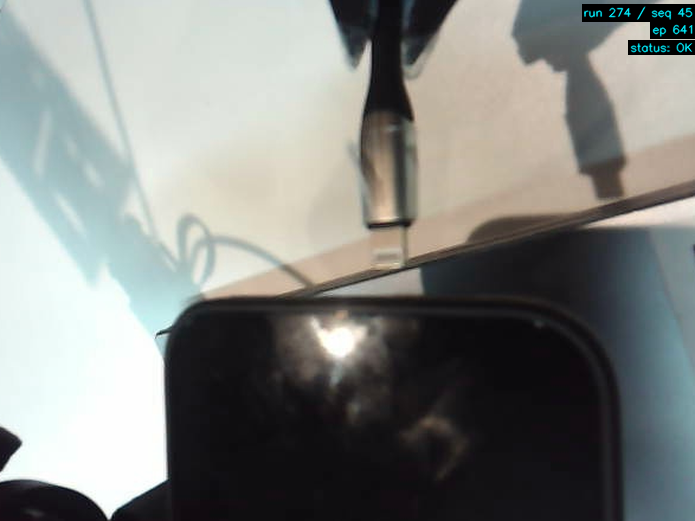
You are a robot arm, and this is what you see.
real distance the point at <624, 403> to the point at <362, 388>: 0.08 m.
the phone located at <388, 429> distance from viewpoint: 0.08 m.
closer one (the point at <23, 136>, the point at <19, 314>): The point at <23, 136>.
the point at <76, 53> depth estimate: 0.26 m.
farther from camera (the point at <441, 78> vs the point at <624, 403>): The point at <441, 78>.
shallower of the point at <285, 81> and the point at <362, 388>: The point at <362, 388>.
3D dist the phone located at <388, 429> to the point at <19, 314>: 0.43 m.
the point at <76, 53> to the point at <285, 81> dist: 0.14 m.
